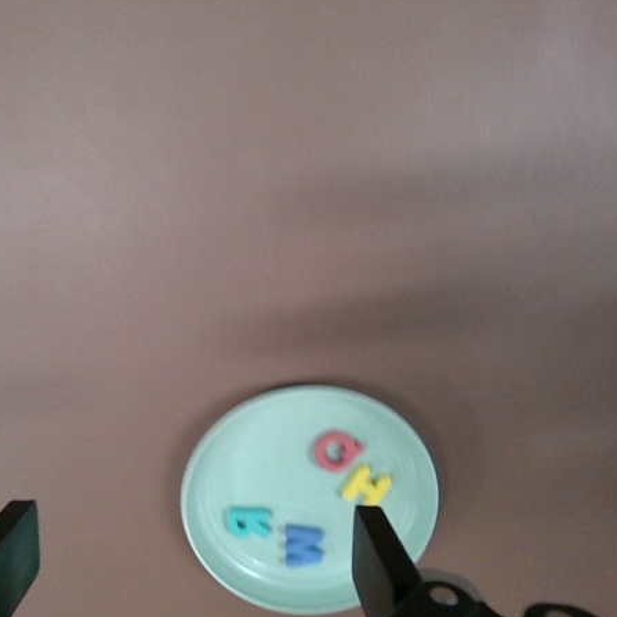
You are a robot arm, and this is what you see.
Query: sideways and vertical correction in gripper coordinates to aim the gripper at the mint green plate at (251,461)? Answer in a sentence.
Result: The sideways and vertical offset from the gripper's axis to the mint green plate at (251,461) is 3 cm to the right and 7 cm down.
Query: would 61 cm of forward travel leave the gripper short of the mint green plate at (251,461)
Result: Nope.
